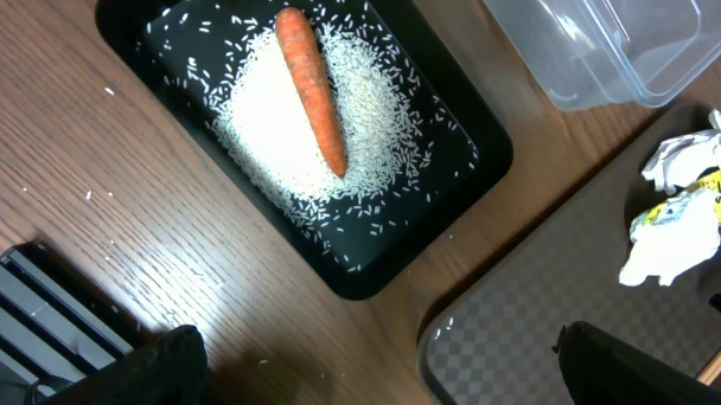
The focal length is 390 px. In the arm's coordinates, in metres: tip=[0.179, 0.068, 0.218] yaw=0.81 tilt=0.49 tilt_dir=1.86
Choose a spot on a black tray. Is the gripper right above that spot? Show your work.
Black tray: at (476, 143)
Where the gripper would land: (307, 238)
Offset right in the picture: about 0.148 m
Offset up in the picture: about 0.083 m
Picture right, in the arm's axes = (cos(yaw), sin(yaw)) = (cos(0.81), sin(0.81)) = (0.689, 0.724)
Picture up, in the arm's axes = (-sin(yaw), cos(yaw)) = (-0.724, 0.689)
Move = offset right * picture right + offset up * picture up = 0.148 * (0.689, 0.724) + 0.083 * (-0.724, 0.689) = (0.042, 0.164) m
Goal = tip + move = (0.179, 0.068) + (0.042, 0.164) = (0.221, 0.232) m
Length of the move = sqrt(0.042^2 + 0.164^2) = 0.169 m
Lined up (within 0.02 m)? 0.169 >= 0.02, so no
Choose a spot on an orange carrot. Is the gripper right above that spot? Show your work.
Orange carrot: at (297, 40)
Where the gripper would land: (307, 238)
Offset right in the picture: about -0.010 m
Offset up in the picture: about 0.148 m
Picture right, in the arm's axes = (cos(yaw), sin(yaw)) = (cos(0.81), sin(0.81)) = (0.689, 0.724)
Picture up, in the arm's axes = (-sin(yaw), cos(yaw)) = (-0.724, 0.689)
Move = offset right * picture right + offset up * picture up = -0.010 * (0.689, 0.724) + 0.148 * (-0.724, 0.689) = (-0.114, 0.095) m
Goal = tip + move = (0.179, 0.068) + (-0.114, 0.095) = (0.065, 0.163) m
Length of the move = sqrt((-0.114)^2 + 0.095^2) = 0.148 m
Lined up (within 0.02 m)? 0.148 >= 0.02, so no
